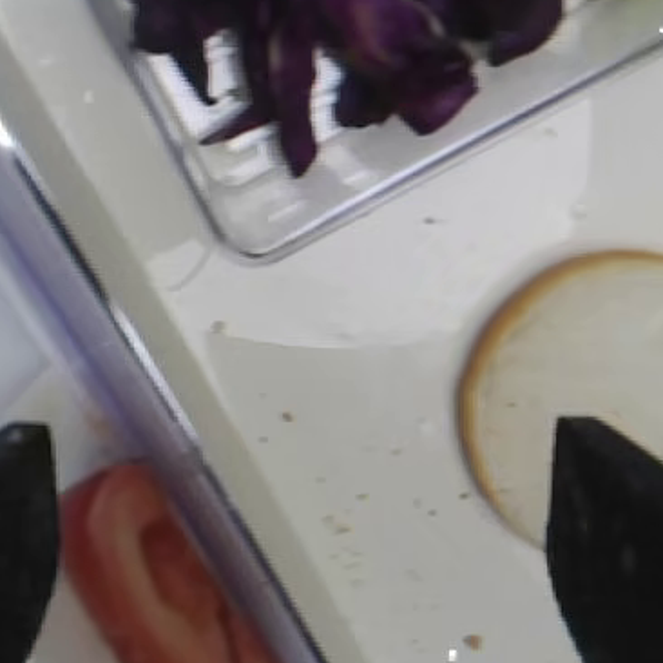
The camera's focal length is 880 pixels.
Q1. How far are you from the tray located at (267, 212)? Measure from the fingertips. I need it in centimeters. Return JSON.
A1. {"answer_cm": 11.8}

